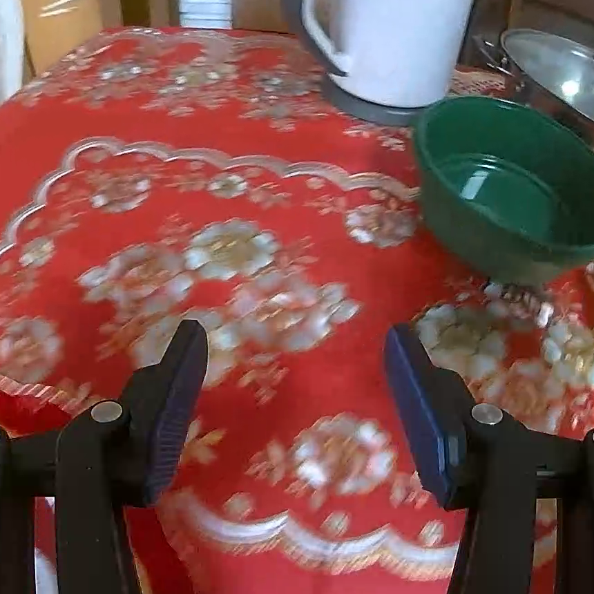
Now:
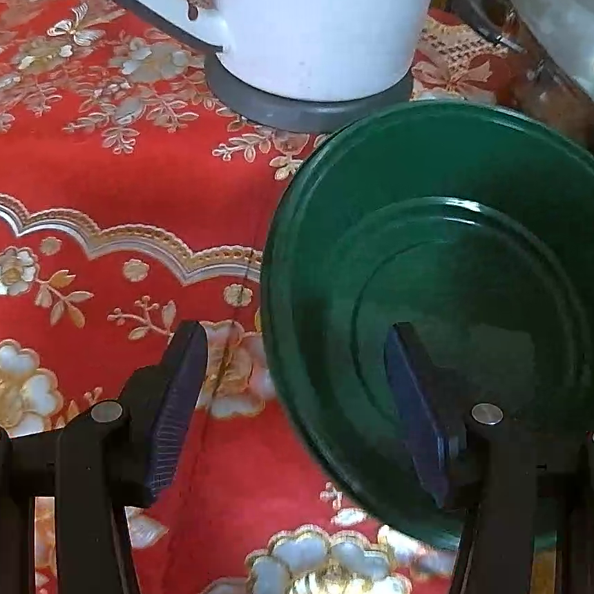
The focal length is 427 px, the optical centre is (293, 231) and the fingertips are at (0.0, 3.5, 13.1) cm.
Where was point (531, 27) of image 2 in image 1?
[519, 64]
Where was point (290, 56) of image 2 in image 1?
[388, 79]
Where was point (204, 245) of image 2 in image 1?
[355, 172]
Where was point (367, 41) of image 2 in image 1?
[428, 71]
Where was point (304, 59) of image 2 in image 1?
[395, 81]
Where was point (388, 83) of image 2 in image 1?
[437, 97]
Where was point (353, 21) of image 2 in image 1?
[421, 59]
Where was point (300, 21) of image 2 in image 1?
[394, 59]
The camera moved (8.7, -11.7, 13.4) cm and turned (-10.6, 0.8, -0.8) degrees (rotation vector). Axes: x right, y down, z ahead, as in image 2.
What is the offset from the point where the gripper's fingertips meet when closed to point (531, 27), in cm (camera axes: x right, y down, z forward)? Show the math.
Same point in image 1: (519, 64)
Lens distortion: too large to triangulate
Depth by eye ≈ 18.7 cm
Right of the camera ≈ 12.9 cm
Down from the camera ≈ -11.1 cm
From the fingertips = (right, down, depth) - fingertips = (12.9, -11.1, 18.7) - (0.0, 3.5, 13.1) = (12.9, -14.6, 5.6) cm
Between the fingers? no
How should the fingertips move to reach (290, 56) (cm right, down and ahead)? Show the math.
Same point in image 1: (388, 79)
Lens distortion: too large to triangulate
Depth by eye ≈ 21.2 cm
Right of the camera ≈ -0.2 cm
Down from the camera ≈ -9.2 cm
From the fingertips = (right, down, depth) - fingertips = (-0.2, -9.2, 21.2) - (0.0, 3.5, 13.1) = (-0.2, -12.7, 8.1) cm
Between the fingers? no
